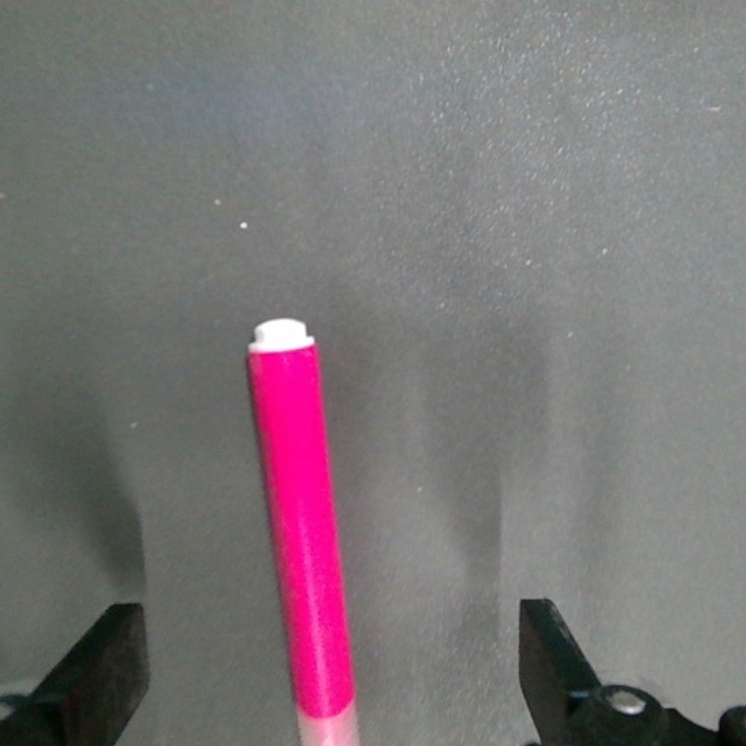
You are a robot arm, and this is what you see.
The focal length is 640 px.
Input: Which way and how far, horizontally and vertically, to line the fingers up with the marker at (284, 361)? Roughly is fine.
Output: I'd say 1 cm left and 7 cm up.
